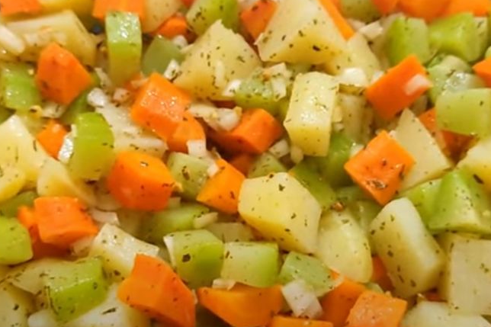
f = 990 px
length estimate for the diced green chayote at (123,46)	29 mm.
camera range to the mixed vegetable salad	374 mm.
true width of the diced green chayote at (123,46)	15 mm.
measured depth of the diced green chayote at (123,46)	396 mm.
